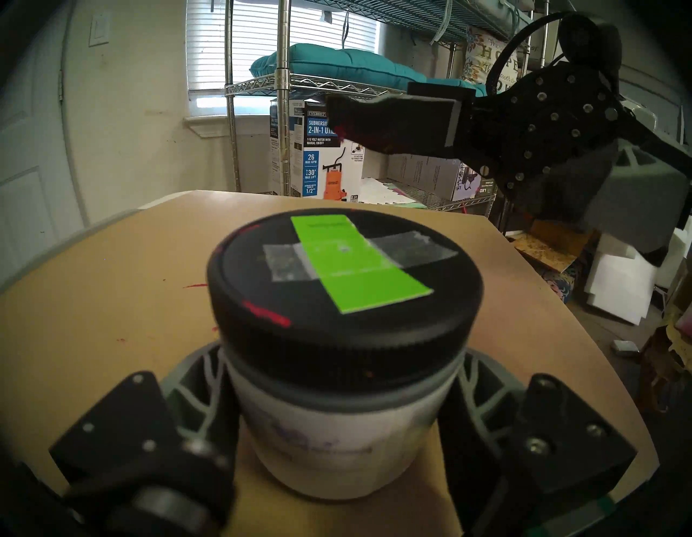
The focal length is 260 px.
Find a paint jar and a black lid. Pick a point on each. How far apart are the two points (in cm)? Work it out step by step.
Paint jar: pixel (344, 312), depth ≈ 5.3 cm
Black lid: pixel (287, 328), depth ≈ 4.8 cm
Difference in the image plane ≈ 1.1 cm
Depth difference = 5.3 - 4.8 = 0.5 cm
Distance = √(difference in the image plane² + depth difference²) = √(1.1² + 0.5²) = 1.2 cm
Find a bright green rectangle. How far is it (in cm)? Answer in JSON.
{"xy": [359, 278], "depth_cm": 6.3}
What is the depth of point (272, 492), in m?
0.081
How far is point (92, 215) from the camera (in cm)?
74.9
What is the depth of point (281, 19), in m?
0.430
